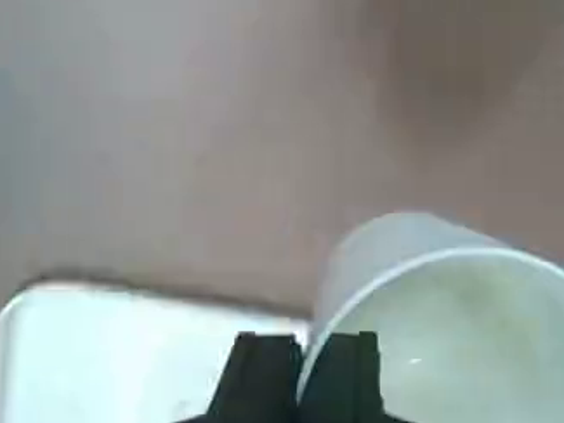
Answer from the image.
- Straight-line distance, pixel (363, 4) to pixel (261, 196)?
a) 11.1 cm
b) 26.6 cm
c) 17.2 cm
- a) 11.1 cm
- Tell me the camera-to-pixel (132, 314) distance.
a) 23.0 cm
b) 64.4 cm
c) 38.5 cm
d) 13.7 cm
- c) 38.5 cm
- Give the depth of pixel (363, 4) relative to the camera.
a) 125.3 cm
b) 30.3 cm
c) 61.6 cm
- b) 30.3 cm
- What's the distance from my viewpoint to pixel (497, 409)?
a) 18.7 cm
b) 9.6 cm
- a) 18.7 cm
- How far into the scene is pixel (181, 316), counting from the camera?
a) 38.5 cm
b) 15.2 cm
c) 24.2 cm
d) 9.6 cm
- a) 38.5 cm
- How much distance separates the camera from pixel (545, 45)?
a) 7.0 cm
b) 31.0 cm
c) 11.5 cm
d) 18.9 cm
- b) 31.0 cm
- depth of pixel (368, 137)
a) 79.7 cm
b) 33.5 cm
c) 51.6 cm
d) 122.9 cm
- b) 33.5 cm
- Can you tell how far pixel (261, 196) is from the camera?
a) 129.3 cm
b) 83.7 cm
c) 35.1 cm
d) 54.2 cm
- c) 35.1 cm
